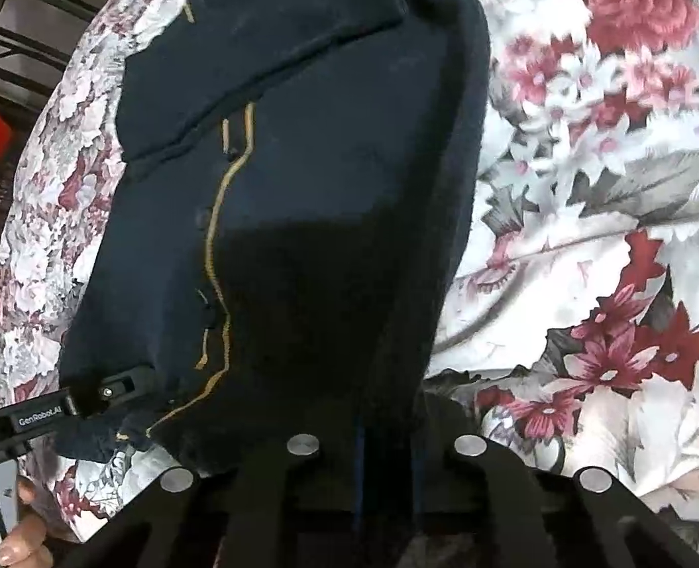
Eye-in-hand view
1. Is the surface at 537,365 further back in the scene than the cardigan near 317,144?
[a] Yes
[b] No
b
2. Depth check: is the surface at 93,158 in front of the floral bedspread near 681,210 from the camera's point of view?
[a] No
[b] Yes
a
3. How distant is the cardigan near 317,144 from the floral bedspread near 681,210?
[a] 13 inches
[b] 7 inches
b
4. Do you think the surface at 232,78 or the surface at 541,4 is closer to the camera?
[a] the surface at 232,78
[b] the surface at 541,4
b
